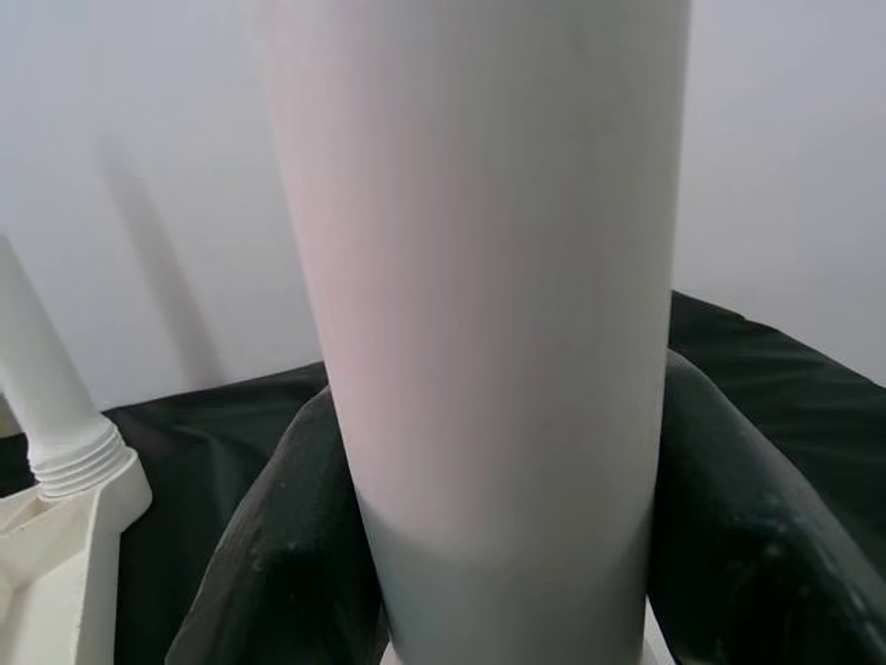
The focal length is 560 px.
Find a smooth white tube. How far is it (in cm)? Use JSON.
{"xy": [493, 283], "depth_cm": 5.1}
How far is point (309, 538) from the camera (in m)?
0.06
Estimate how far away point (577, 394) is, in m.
0.05
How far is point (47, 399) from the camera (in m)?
0.41
